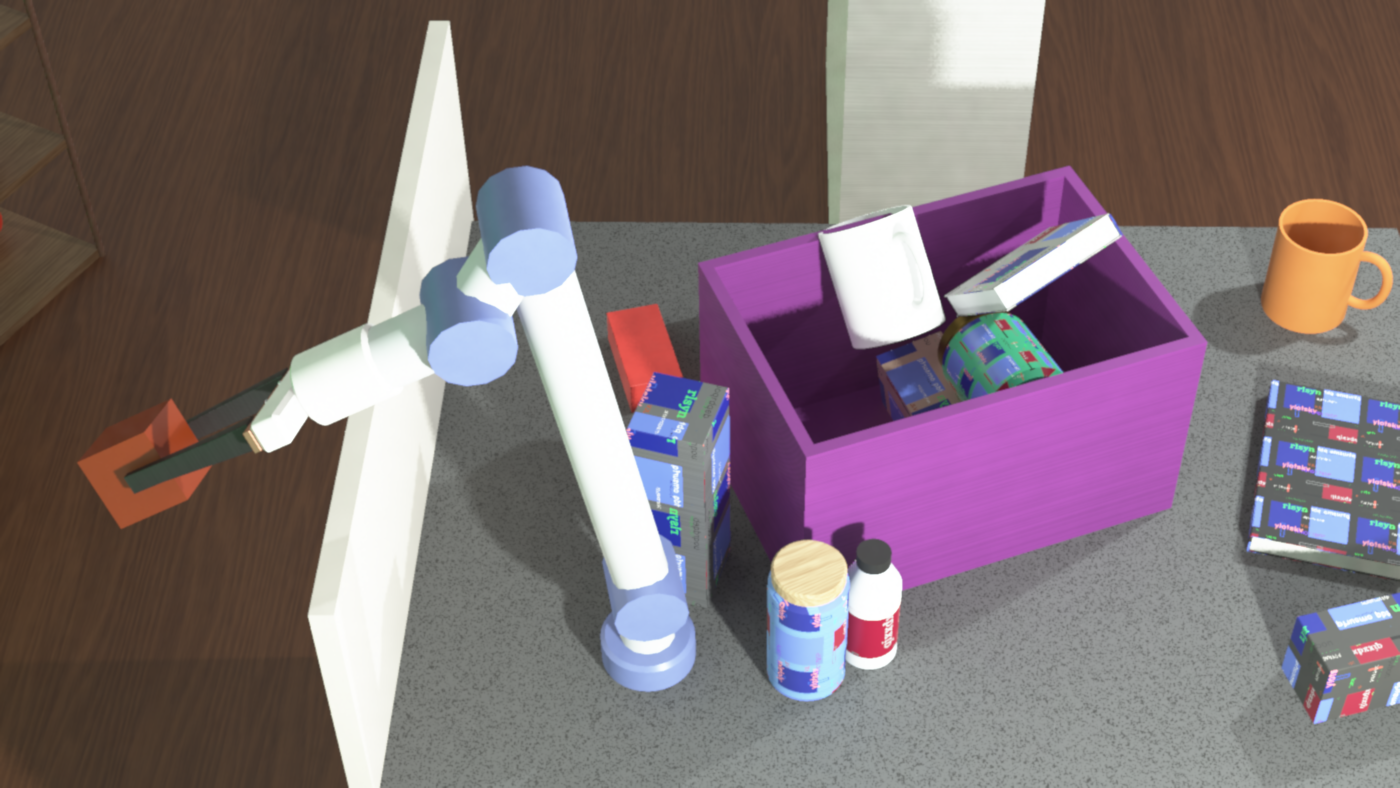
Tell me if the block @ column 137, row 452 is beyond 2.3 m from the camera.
no
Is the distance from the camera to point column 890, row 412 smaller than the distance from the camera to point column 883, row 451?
no
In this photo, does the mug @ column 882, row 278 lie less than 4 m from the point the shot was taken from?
yes
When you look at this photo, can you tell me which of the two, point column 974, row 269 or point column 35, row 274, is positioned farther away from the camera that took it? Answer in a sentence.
Between point column 974, row 269 and point column 35, row 274, the more distant from the lens is point column 35, row 274.
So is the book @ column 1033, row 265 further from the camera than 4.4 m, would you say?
no
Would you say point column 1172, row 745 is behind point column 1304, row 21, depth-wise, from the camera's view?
no
